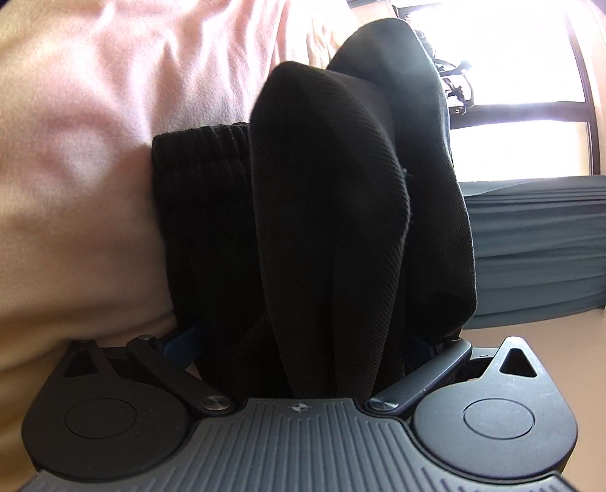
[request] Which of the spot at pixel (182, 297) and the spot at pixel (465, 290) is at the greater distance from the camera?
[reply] the spot at pixel (182, 297)
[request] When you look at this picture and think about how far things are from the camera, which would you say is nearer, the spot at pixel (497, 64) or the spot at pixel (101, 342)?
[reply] the spot at pixel (101, 342)
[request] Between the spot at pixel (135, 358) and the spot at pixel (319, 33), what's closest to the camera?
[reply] the spot at pixel (135, 358)
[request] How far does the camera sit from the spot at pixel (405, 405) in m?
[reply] 0.060 m
